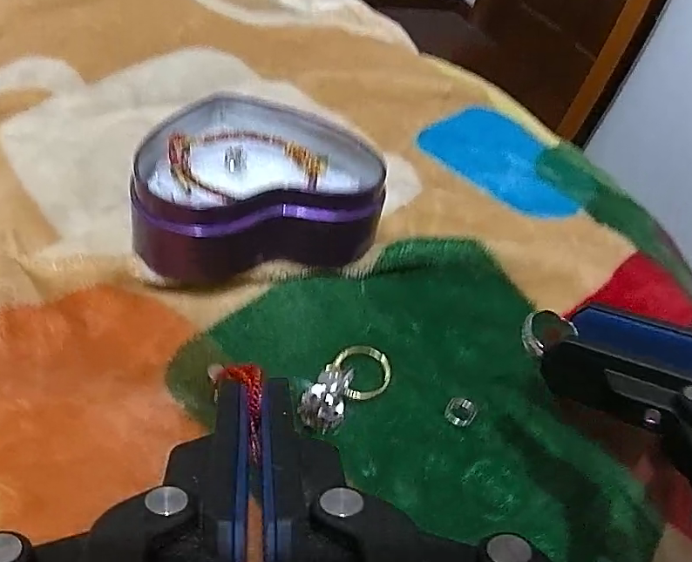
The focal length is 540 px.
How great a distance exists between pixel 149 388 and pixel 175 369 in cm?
1.5

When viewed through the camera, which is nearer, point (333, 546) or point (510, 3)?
point (333, 546)

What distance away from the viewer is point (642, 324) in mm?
151

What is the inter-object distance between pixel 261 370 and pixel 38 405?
75 mm

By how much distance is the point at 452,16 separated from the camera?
81.66 inches

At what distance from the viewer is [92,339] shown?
0.532ft

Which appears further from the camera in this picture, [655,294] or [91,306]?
[655,294]

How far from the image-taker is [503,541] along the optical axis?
73 mm

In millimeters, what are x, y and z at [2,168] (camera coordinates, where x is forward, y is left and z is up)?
(196, 149, 49)

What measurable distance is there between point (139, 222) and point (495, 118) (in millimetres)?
252

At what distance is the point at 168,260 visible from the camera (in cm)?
18.2

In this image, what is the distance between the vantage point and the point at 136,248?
0.617ft

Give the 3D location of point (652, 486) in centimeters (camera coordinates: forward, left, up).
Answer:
(18.3, -12.9, -8.3)

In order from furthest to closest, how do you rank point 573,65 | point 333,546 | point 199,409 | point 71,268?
point 573,65 → point 71,268 → point 199,409 → point 333,546

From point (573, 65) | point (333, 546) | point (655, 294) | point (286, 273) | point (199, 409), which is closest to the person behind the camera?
point (333, 546)

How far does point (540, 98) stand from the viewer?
5.909 ft

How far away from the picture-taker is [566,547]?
0.514ft

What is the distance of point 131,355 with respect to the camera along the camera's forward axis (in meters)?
0.164

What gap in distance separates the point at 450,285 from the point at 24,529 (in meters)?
0.176

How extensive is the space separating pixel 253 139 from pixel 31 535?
0.603 feet

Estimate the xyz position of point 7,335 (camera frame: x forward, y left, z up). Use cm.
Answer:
(14.7, 10.7, -1.9)

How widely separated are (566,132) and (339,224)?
1.199 m

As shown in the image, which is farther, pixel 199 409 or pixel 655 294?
pixel 655 294
